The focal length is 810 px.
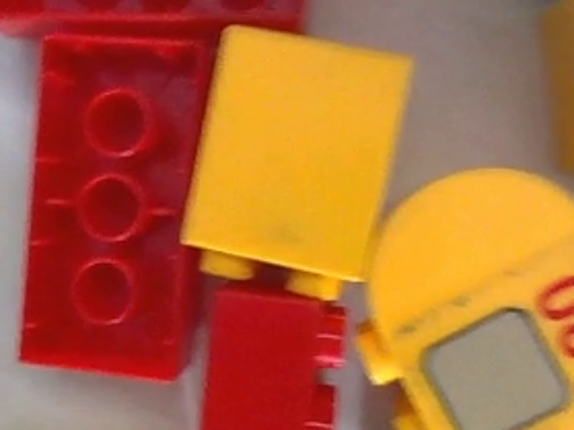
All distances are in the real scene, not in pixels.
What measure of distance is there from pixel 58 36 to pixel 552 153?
99 mm

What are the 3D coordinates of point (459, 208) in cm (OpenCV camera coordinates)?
(2.8, -0.1, 13.7)

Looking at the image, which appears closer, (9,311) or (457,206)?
(457,206)

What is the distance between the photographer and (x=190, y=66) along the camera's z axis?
150 millimetres

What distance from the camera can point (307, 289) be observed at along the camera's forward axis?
5.59 inches

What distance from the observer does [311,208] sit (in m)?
0.14

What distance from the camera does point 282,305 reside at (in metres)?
0.14

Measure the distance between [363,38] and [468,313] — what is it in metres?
0.06

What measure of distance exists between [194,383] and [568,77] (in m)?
0.10

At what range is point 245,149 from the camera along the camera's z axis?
0.457 feet

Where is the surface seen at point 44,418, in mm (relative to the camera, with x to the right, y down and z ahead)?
(-54, 46, 174)

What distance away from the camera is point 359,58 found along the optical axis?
13.8 centimetres

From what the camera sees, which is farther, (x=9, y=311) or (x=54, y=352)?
(x=9, y=311)

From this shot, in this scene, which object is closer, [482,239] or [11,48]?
[482,239]

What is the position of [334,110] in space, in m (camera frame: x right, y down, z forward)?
(0.008, -0.017, 0.139)

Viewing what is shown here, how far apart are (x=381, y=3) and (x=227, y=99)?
0.05 m

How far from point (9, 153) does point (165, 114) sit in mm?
44

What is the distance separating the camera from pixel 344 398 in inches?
6.69

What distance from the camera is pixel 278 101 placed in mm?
139

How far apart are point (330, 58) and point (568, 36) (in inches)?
1.73

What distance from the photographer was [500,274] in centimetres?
13.7
